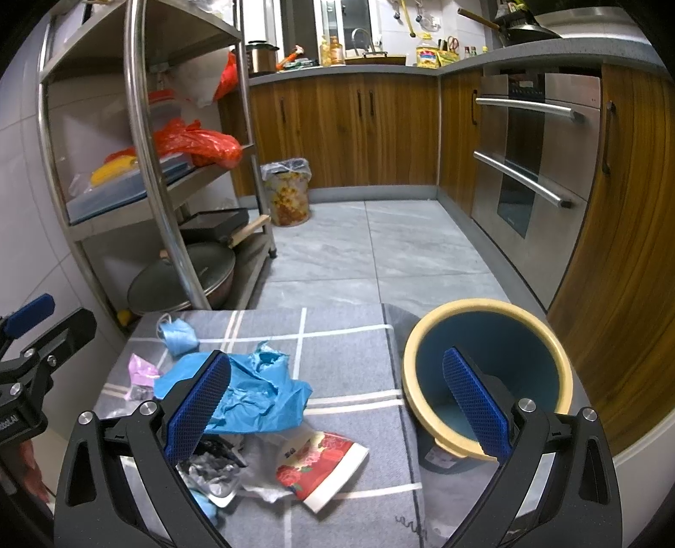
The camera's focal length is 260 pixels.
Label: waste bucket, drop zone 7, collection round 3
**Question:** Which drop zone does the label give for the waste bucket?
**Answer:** Drop zone 7

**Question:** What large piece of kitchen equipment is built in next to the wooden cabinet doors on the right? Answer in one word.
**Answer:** Oven

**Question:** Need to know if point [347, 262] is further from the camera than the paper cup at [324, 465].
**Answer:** yes

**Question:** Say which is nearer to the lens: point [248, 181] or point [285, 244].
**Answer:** point [285, 244]

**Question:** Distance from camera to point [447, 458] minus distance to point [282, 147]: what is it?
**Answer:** -1023 millimeters

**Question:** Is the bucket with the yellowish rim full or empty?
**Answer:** It looks empty

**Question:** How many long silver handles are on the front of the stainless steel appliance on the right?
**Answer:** There are two long silver handles.

